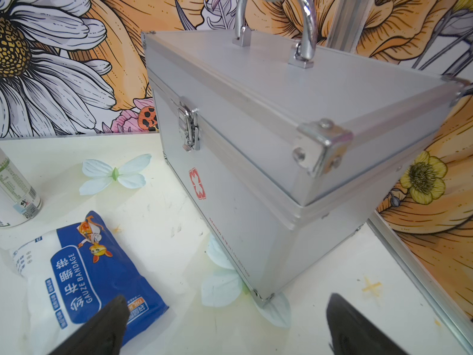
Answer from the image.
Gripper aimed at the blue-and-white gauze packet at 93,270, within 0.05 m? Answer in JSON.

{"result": false}

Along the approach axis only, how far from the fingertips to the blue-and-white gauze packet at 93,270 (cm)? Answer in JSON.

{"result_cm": 6.3}

